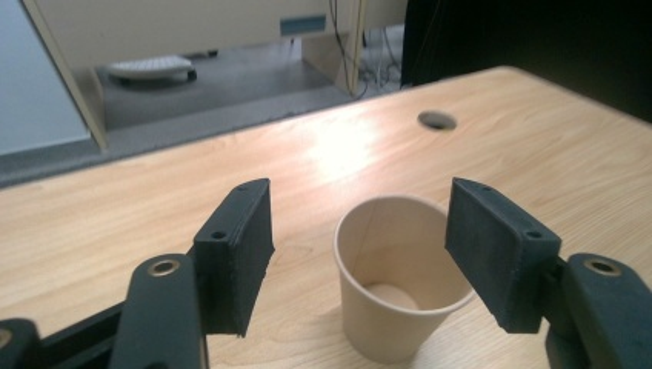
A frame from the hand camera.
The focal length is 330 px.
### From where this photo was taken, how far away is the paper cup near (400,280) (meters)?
The depth is 0.233 meters.

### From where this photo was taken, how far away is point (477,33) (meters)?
The depth is 1.432 meters.

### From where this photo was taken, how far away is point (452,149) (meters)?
The depth is 0.379 meters.

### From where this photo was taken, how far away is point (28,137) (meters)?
The depth is 1.188 meters.

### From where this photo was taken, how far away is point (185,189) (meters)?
The depth is 0.309 meters.

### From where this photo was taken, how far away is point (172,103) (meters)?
The depth is 1.648 meters.

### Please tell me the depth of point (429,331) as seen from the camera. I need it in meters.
Looks like 0.168 meters.

